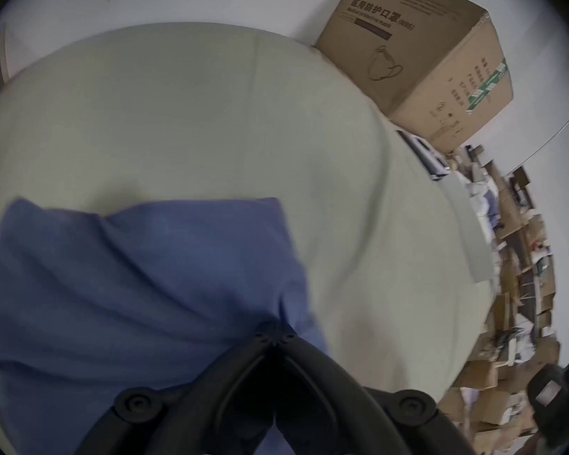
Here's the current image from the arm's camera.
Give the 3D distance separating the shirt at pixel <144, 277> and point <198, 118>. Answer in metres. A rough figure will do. I get 0.17 m.
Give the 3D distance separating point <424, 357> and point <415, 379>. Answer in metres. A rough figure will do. I get 0.03 m.
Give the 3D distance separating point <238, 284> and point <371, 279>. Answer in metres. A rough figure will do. I get 0.13 m.
